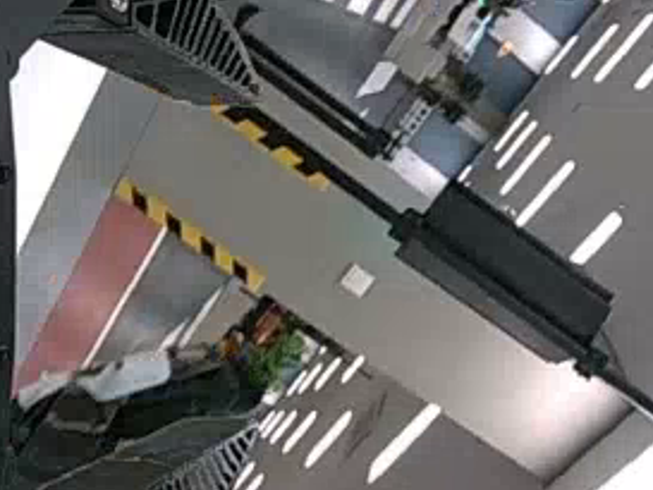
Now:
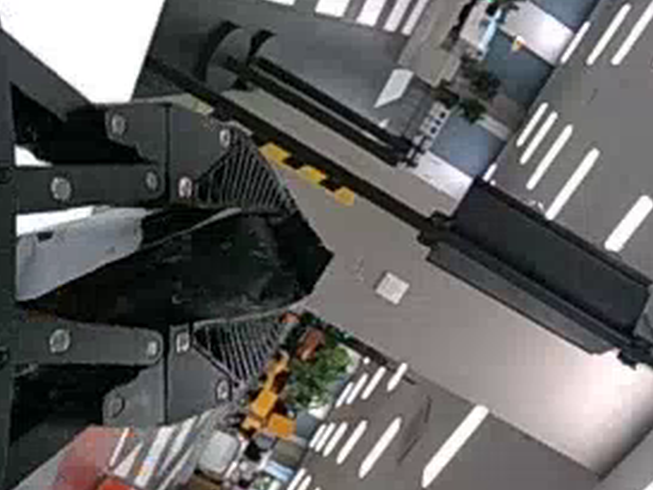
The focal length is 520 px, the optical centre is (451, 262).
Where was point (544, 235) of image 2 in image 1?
[514, 241]
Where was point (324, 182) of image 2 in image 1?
[298, 166]
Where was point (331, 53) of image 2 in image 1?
[317, 37]
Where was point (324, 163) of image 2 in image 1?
[299, 146]
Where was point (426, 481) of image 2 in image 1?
[372, 477]
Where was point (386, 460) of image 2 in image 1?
[334, 452]
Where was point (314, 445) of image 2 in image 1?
[261, 432]
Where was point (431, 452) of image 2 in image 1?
[380, 448]
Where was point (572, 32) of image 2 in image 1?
[560, 44]
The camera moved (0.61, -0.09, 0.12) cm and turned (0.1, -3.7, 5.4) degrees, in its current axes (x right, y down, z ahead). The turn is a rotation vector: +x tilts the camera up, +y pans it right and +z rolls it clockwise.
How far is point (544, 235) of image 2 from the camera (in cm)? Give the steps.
Match in image 1: (514, 241)
Lens distortion: small
With the camera's turn undone = (514, 241) rotated by (-0.1, 3.7, -5.4) degrees = (546, 234)
Parallax in x = 546 - 544 = 2 px, too small to triangulate
Depth by eye ≈ 166.7 cm
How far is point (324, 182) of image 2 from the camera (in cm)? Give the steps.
Match in image 1: (298, 166)
Lens distortion: small
With the camera's turn undone = (298, 166) rotated by (-0.1, 3.7, -5.4) degrees = (326, 182)
Parallax in x = 326 - 324 = 2 px, too small to triangulate
Depth by eye ≈ 224.2 cm
